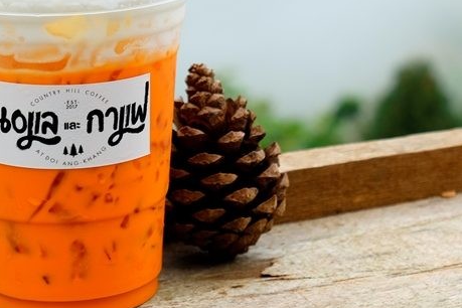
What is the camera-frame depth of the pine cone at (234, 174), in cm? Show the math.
Edge pixels: (215, 75), (200, 253)
Actual span across the view ≈ 6.9 cm
Apparent span = sqrt((215 - 200)^2 + (253 - 75)^2) = 179 px
Focal length ≈ 1460 px
Distance from the camera = focal length * actual span / apparent span = 1460 * 6.9 / 179 = 56.3 cm
